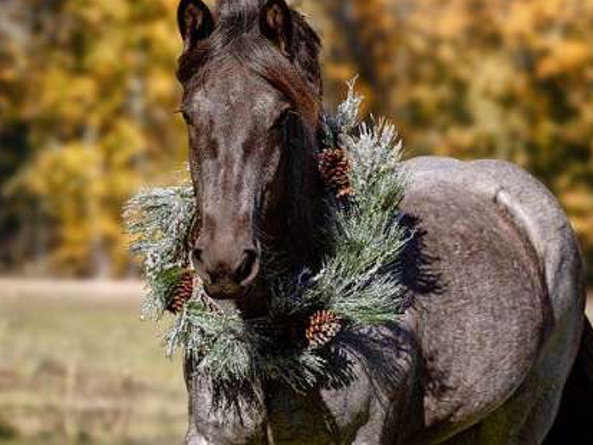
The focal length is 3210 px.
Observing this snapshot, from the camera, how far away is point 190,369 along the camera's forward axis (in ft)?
33.2

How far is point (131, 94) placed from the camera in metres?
68.2

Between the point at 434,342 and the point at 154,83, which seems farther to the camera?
the point at 154,83

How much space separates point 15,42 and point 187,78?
61.8 m

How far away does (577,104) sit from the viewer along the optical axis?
218ft

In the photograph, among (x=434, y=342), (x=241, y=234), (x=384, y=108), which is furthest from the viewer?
(x=384, y=108)

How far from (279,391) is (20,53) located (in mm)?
62175

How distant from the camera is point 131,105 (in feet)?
226

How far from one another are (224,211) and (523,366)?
388cm

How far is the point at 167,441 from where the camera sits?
24400 mm

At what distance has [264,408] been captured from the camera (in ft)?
32.2

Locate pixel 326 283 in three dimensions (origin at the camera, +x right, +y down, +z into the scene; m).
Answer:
(0.09, 0.19, 9.88)

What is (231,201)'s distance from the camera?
887 centimetres

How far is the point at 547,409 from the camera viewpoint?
13.4 m

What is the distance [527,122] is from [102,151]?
904 cm

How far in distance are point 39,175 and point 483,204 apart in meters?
55.0

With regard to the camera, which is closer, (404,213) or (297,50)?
(297,50)

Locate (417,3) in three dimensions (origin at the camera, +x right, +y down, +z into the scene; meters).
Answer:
(2.72, -4.94, 72.52)

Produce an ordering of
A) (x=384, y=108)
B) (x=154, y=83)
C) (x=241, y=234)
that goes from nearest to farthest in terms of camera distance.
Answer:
(x=241, y=234)
(x=154, y=83)
(x=384, y=108)

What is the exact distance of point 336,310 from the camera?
9.84m

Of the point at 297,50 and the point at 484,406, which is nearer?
the point at 297,50

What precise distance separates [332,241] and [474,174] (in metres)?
3.73

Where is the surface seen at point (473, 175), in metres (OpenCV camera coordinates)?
(0.76, -0.20, 13.78)
